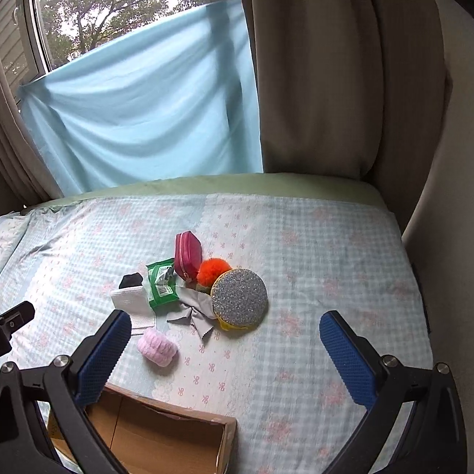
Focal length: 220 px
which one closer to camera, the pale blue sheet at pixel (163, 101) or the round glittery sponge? the round glittery sponge
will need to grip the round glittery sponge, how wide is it 103 mm
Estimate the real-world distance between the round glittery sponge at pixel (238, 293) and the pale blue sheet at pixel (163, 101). 794 mm
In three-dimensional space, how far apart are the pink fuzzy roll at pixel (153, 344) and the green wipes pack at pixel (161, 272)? 162 mm
